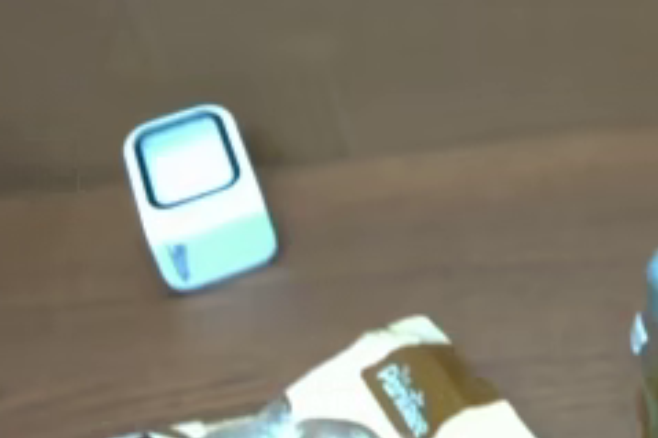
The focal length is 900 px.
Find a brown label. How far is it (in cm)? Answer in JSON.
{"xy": [422, 381], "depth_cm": 52.5}
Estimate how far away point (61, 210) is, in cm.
81.4
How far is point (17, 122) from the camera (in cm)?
81.3
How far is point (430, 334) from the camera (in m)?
0.57
